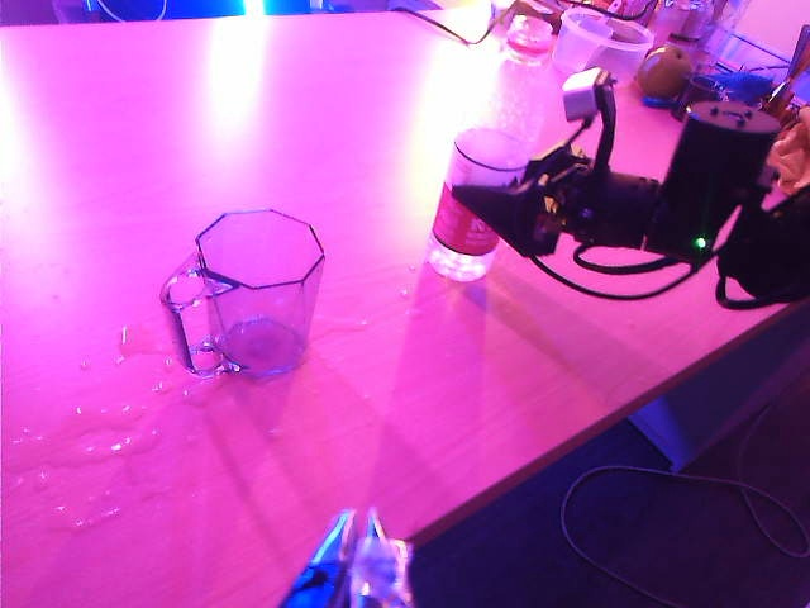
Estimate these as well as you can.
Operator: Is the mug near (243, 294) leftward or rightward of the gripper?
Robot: left
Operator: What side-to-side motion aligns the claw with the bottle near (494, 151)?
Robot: right: 6.7cm
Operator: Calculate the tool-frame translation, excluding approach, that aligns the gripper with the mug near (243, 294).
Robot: left: 10.0cm, then down: 8.8cm
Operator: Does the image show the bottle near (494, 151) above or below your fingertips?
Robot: above
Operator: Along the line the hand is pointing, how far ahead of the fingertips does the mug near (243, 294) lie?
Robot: about 25.0cm
